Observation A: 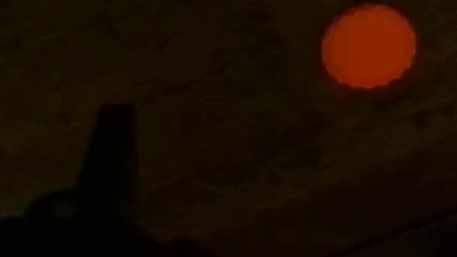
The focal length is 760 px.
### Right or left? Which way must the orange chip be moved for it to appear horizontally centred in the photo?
left

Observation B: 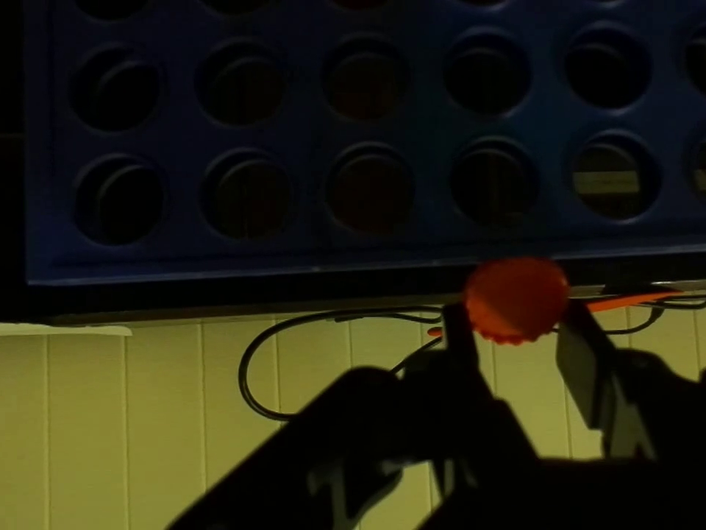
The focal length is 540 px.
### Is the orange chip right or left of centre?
right

